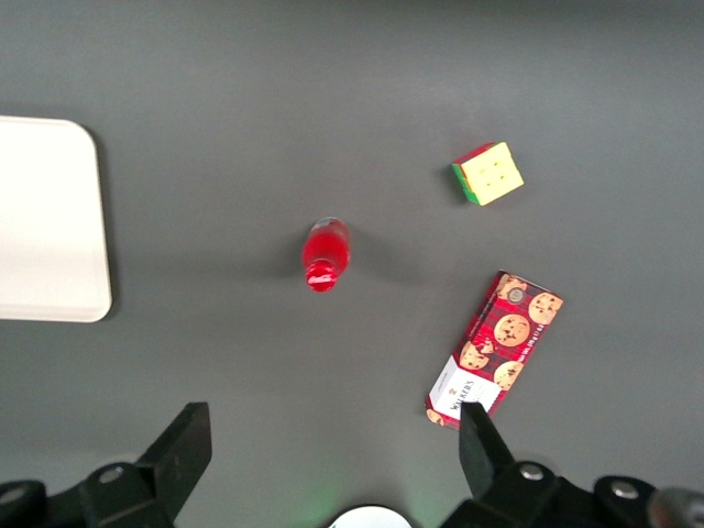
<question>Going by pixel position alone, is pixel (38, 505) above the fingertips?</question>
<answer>nope</answer>
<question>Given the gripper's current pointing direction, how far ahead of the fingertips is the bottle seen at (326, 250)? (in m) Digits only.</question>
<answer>0.289</answer>
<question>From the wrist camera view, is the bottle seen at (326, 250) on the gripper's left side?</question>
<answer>yep</answer>
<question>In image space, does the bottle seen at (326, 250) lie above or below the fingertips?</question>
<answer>above</answer>
